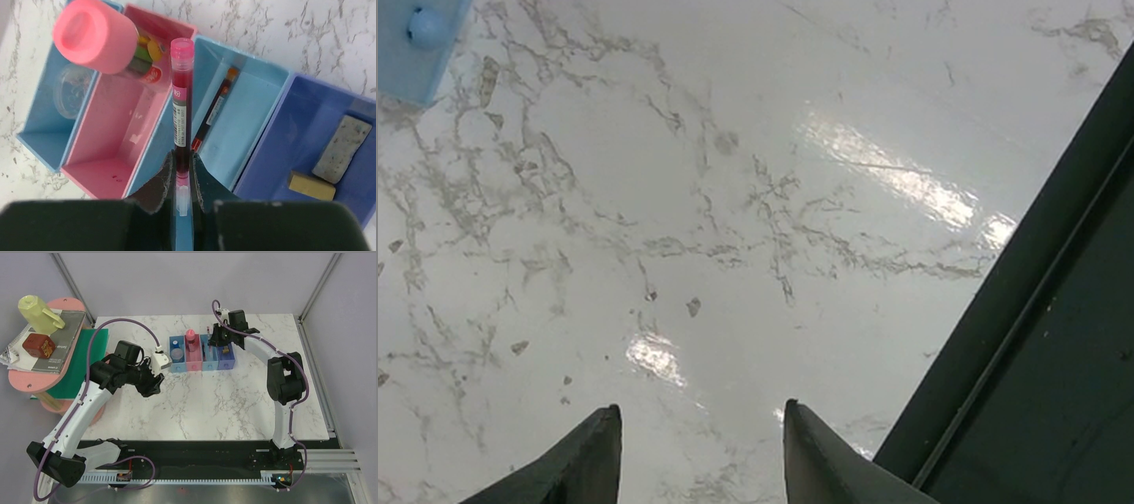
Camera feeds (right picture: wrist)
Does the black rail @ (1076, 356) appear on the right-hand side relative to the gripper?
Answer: yep
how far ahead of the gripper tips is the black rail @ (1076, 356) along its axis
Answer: The black rail @ (1076, 356) is 14.1 cm ahead.
